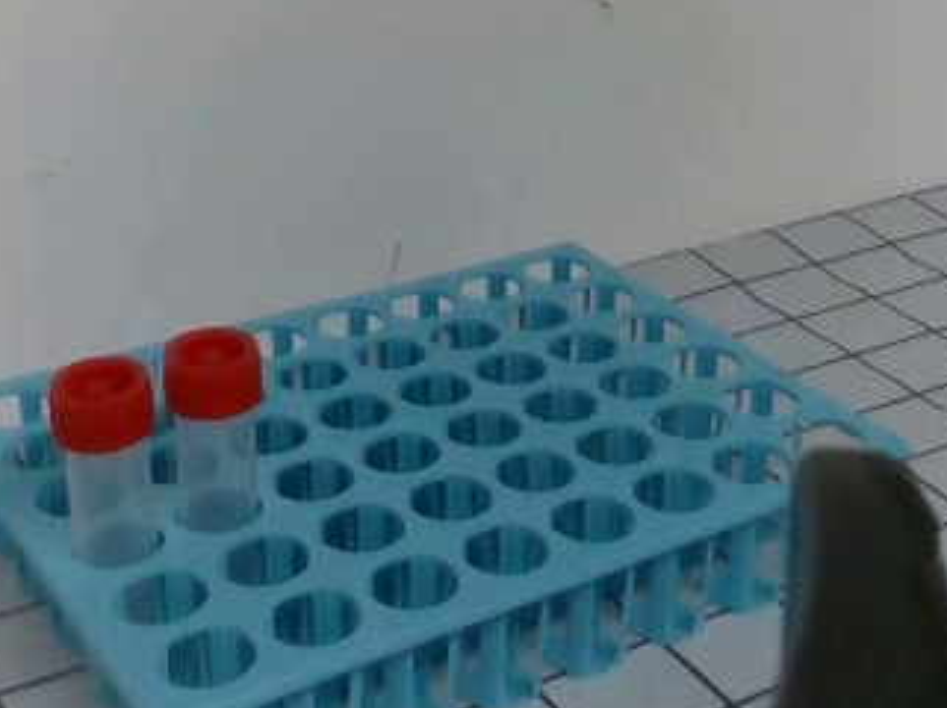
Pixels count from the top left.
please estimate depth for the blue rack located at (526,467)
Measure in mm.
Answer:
612 millimetres
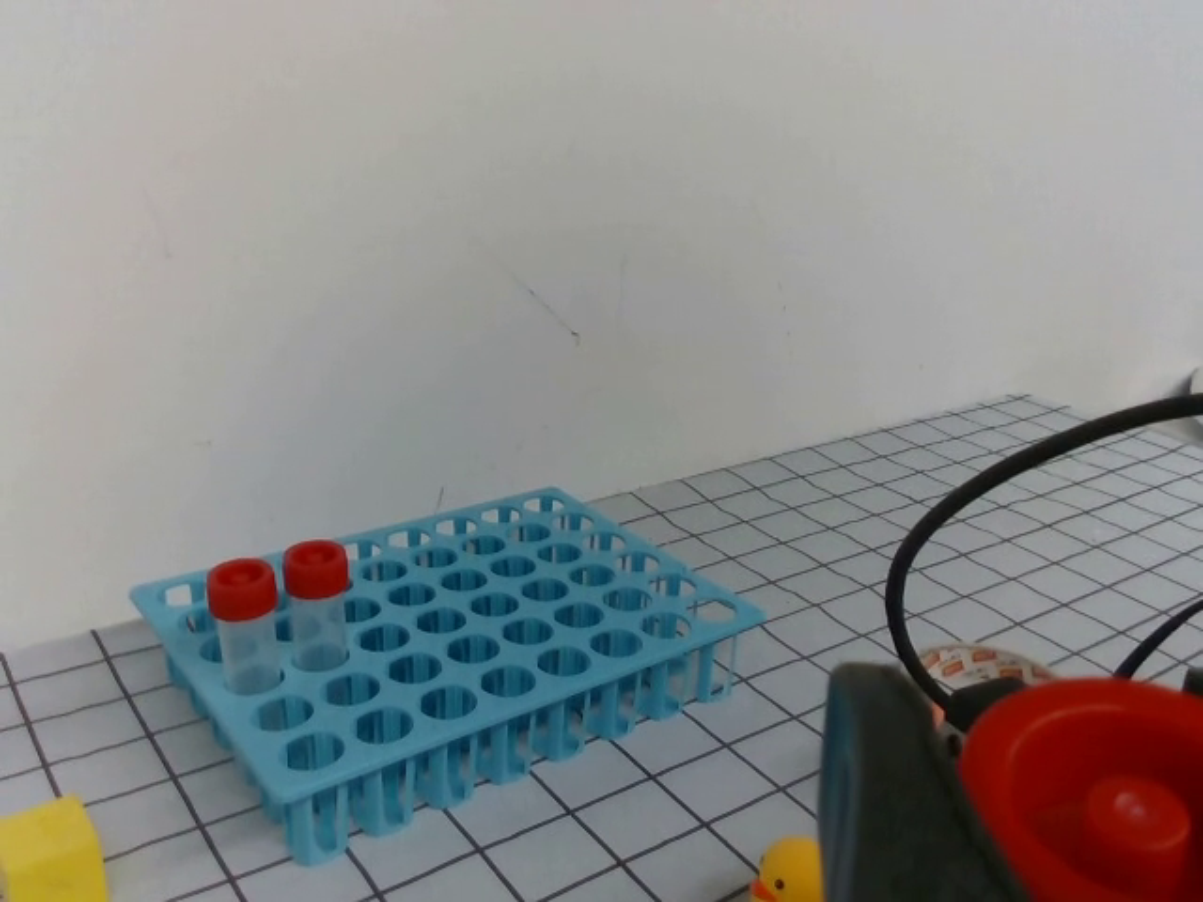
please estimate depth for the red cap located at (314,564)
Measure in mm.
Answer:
538 millimetres
